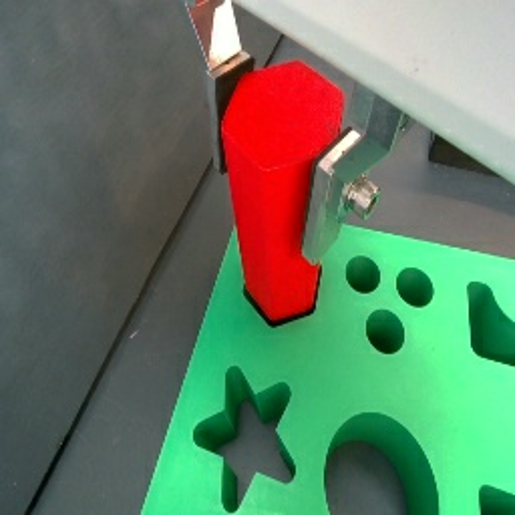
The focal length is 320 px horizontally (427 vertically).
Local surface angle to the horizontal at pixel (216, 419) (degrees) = 87 degrees
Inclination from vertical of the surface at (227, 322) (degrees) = 90 degrees
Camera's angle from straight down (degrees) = 36 degrees
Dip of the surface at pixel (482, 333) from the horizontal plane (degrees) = 90 degrees
